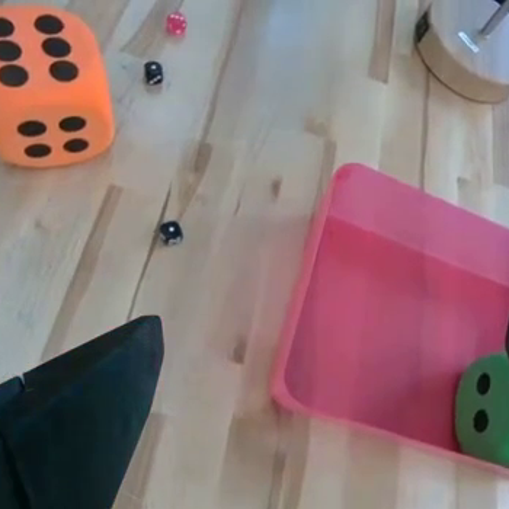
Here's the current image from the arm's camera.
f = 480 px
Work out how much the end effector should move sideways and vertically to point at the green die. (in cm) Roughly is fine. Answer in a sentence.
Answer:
Before approaching the green die, the arm must first move 13 centimetres right and 17 centimetres down.
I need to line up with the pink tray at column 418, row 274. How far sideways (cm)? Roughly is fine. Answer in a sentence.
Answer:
The lateral move that lines the hand up with the pink tray is 9 centimetres right.
